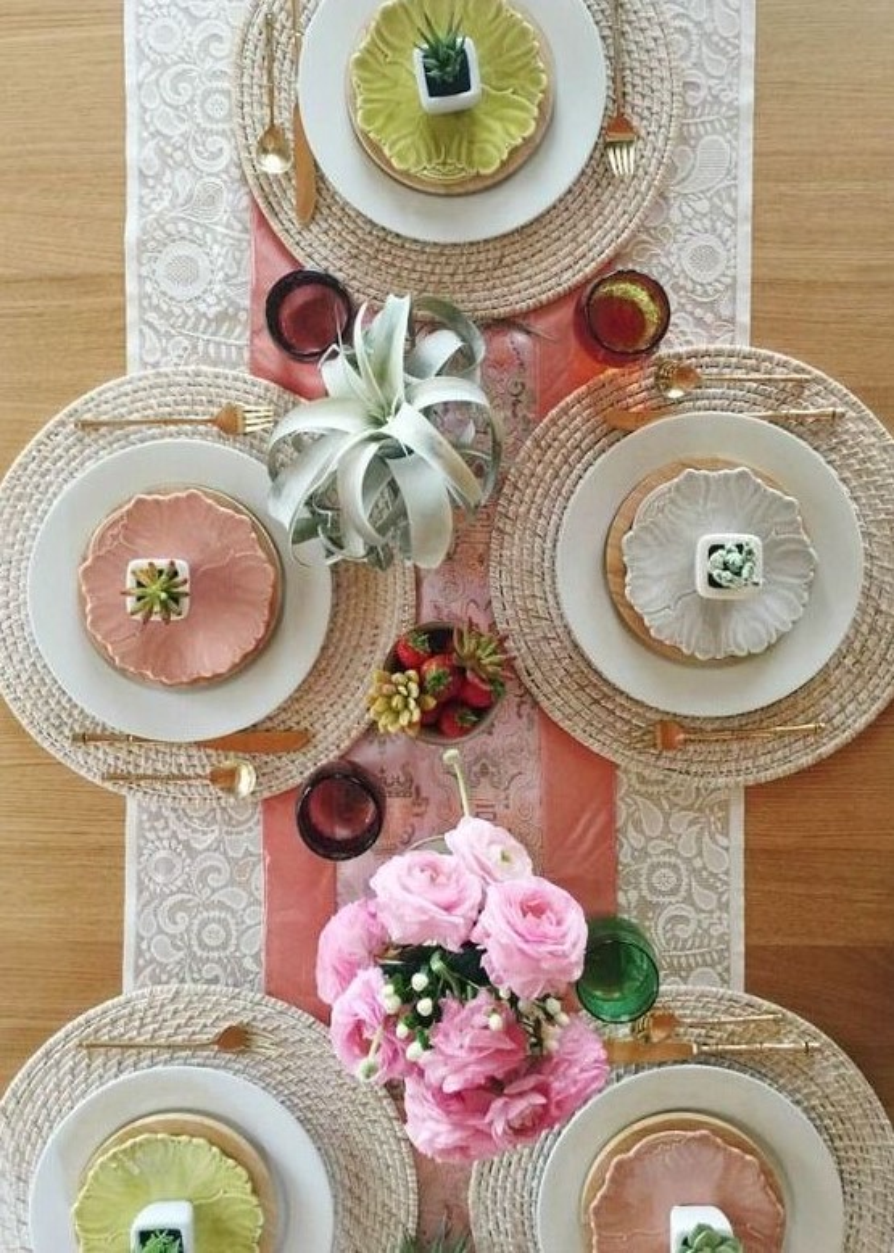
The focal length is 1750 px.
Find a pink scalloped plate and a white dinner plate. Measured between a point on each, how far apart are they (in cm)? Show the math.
Pink scalloped plate: pixel (213, 587), depth ≈ 152.7 cm
White dinner plate: pixel (711, 677), depth ≈ 155.0 cm
Difference in the image plane ≈ 44.6 cm
Depth difference = 155.0 - 152.7 = 2.3 cm
Total distance = sqrt(difference in the image plane^2 + depth difference^2) = sqrt(44.6^2 + 2.3^2) = 44.7 cm
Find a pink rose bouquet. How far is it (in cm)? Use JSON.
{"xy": [463, 994], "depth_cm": 129.0}
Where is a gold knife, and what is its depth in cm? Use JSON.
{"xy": [658, 416], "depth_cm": 155.7}
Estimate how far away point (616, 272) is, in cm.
155.6
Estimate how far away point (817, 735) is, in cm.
156.4
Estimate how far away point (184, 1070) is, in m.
1.55
